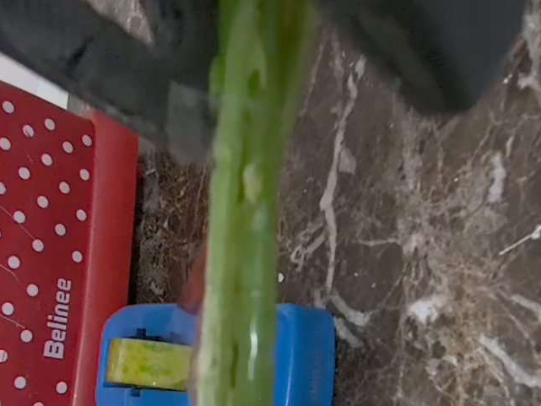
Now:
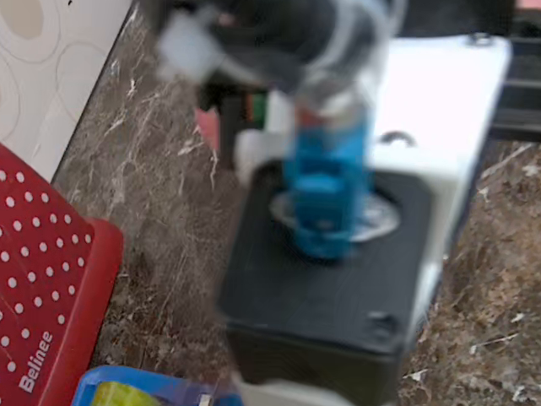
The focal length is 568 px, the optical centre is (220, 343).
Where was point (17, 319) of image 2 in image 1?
[15, 276]
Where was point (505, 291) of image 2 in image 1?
out of view
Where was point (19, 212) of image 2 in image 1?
out of view
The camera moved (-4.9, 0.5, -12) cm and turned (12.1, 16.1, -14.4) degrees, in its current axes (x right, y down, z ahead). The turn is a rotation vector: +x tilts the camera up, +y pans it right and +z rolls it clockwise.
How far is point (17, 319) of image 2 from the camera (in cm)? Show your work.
In image 1: (15, 276)
Lens distortion: small
Corrected for the turn = (15, 276) rotated by (-12.1, -16.1, 14.4) degrees = (-174, 317)
Shift in x = -174 - 17 = -191 px
Pixels from centre = -174 - 220 = -394 px
Depth = (focal length * move right - pixels from centre * move ahead) / shift = (568 * (-4.9) - (-394) * (-12)) / (-191) = (-2783.2 - 4728) / (-191) = -7511.2 / (-191) = 39.3 cm
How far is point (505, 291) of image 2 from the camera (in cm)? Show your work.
In image 1: out of view, so can't triangulate
Depth ≈ 31.1 cm
